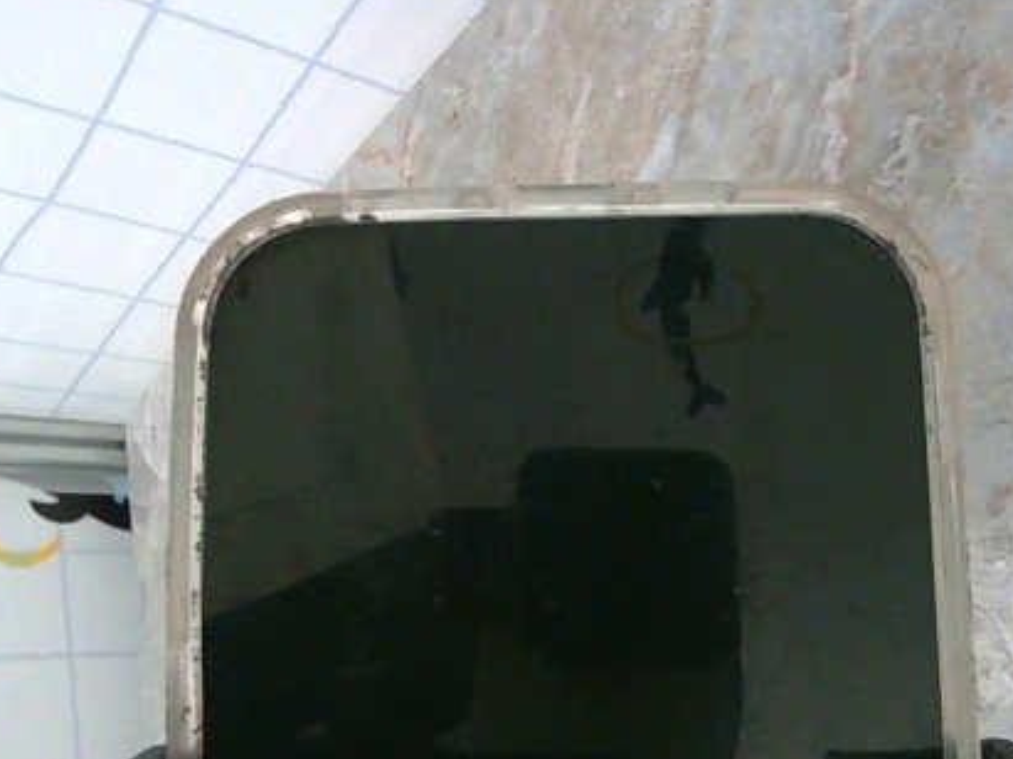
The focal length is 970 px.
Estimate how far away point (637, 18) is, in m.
0.33
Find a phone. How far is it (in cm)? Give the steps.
Pixel: (570, 676)
Opposite edges: (171, 611), (964, 611)
Size in pixels = 964 - 171 = 793 px
Physical size ~ 7.2 cm
Distance from the camera = focal length * physical size / size in pixels = 970 * 7.2 / 793 = 8.8 cm
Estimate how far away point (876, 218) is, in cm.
8.9
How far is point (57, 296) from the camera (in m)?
0.57
